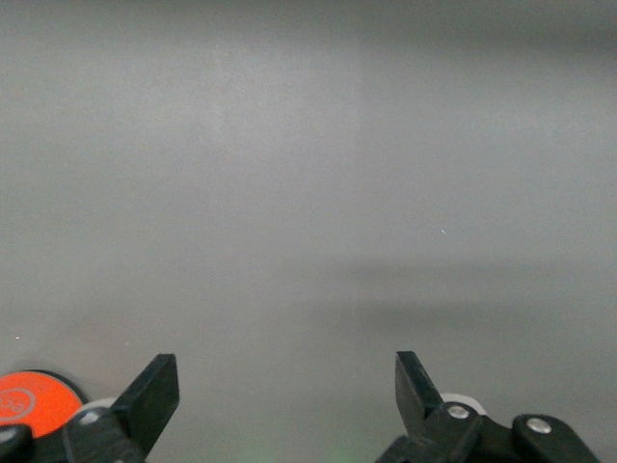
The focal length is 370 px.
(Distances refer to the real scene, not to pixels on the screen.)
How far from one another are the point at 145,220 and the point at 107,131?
0.467ft

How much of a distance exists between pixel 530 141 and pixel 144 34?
0.590 m

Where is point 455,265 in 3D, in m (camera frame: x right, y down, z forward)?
(0.229, 0.048, 0.593)

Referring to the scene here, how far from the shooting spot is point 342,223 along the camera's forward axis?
580 mm

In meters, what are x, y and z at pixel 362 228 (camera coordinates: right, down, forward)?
(0.080, -0.012, 0.582)

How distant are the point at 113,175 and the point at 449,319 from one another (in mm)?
578

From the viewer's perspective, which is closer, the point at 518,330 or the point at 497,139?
the point at 497,139

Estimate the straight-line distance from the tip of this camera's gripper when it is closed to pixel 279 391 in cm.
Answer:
51.1

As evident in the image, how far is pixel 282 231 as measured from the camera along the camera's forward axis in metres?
0.583

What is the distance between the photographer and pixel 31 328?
61.4cm

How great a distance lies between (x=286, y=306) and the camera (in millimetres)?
604

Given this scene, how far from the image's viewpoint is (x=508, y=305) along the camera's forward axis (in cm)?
60.4

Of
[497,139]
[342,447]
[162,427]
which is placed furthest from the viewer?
[342,447]

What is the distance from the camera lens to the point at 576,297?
23.65 inches

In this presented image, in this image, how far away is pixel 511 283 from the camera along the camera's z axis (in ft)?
1.960

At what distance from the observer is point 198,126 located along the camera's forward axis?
0.555 m

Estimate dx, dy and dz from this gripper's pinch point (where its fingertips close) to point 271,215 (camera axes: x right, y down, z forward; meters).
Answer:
(-0.052, -0.093, 0.414)

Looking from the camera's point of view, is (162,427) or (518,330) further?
(518,330)

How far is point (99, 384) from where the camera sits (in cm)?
63.1

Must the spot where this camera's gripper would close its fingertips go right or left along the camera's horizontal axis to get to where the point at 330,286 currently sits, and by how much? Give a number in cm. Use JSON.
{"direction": "right", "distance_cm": 4.0}

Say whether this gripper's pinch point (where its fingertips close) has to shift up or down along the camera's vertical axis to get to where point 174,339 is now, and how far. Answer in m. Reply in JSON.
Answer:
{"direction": "down", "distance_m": 0.109}

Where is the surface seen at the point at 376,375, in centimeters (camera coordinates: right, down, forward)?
(10.9, 23.5, 62.6)

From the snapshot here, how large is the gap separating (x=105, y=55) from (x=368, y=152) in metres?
0.410

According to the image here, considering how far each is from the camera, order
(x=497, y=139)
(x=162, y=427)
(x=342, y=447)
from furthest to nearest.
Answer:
(x=342, y=447)
(x=497, y=139)
(x=162, y=427)

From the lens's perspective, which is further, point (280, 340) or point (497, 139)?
point (280, 340)

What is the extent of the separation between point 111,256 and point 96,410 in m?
0.544

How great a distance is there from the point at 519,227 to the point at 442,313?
0.182 meters
